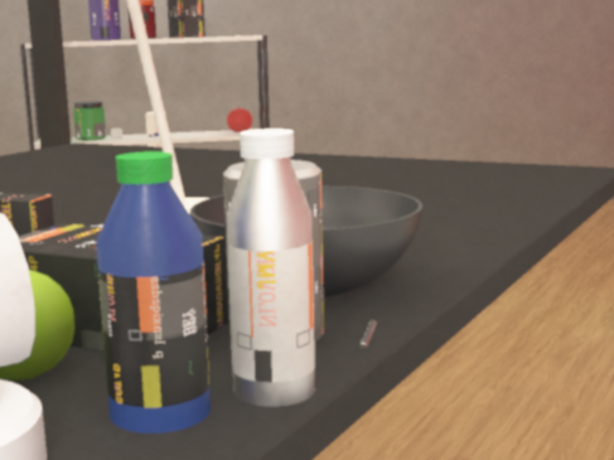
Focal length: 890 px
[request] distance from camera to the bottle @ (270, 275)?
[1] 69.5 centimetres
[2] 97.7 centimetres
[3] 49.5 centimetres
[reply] 3
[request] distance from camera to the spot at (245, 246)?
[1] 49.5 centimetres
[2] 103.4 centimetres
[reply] 1
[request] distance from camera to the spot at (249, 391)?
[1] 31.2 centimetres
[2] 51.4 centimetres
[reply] 2
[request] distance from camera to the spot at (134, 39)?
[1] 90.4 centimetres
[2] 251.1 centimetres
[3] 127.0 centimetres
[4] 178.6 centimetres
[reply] 2
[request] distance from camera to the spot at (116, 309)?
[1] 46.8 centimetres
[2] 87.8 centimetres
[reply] 1
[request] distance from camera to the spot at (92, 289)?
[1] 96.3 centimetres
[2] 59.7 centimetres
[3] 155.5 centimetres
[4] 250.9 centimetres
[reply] 2
